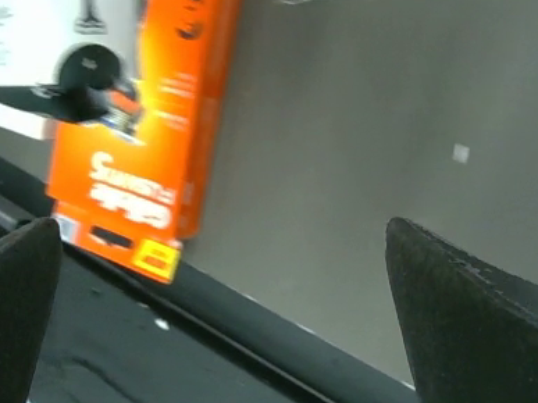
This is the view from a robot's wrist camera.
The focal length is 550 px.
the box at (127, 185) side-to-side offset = left: 6 cm
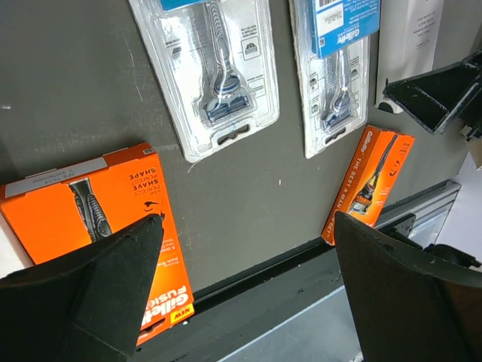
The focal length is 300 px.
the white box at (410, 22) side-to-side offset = right: 16 cm
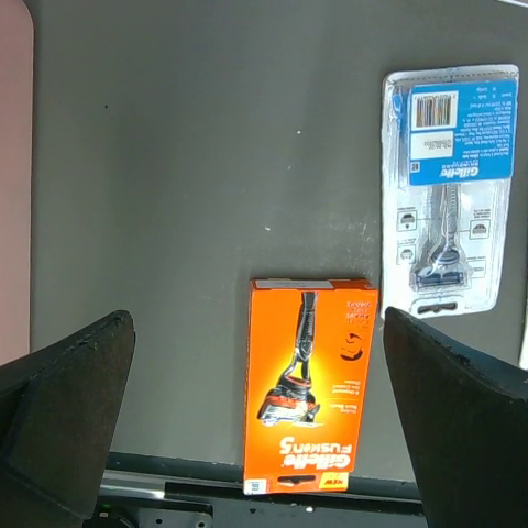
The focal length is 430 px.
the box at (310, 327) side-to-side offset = right: 4 cm
